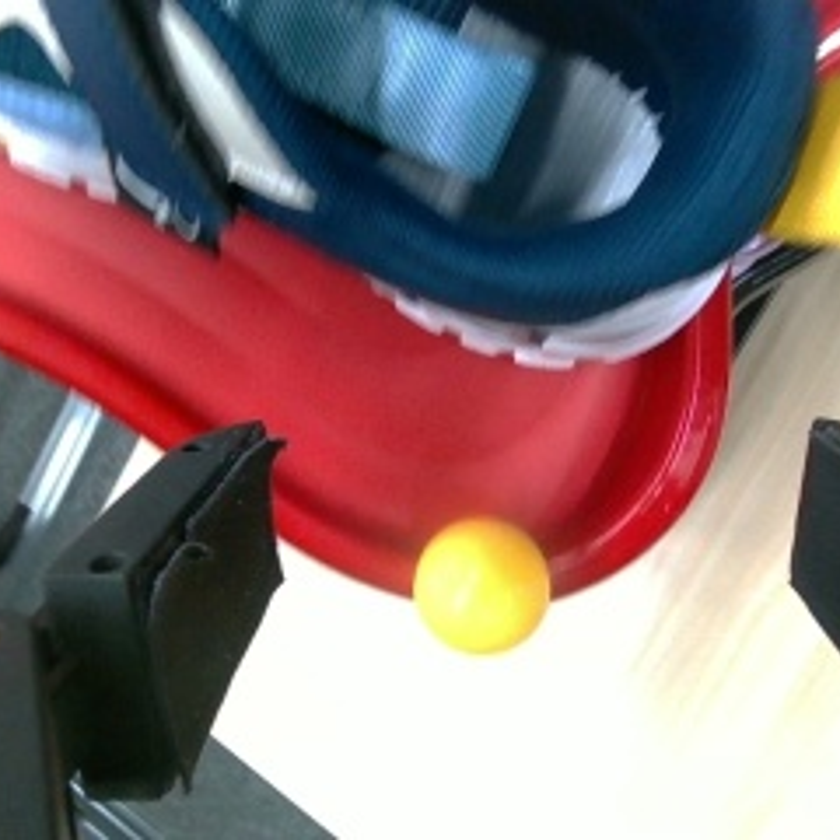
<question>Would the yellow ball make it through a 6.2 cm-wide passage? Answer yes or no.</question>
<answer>yes</answer>
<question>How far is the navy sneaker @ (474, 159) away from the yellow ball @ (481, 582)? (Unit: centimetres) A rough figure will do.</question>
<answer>9 cm</answer>
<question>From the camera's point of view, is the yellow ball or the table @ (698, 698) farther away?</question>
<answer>the table</answer>
